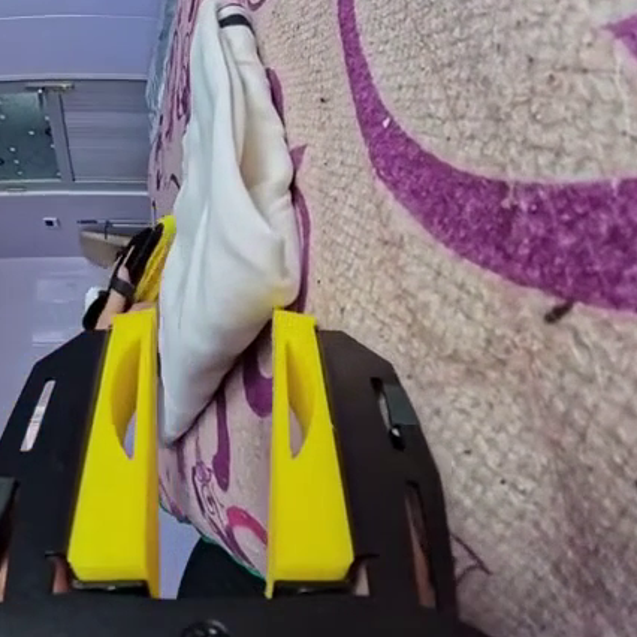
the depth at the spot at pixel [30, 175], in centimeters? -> 205.0 cm
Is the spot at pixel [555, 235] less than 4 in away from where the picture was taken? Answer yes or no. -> yes
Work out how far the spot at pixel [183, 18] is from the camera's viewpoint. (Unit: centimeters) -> 62.0 cm
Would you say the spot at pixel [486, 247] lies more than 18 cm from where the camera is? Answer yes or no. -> no
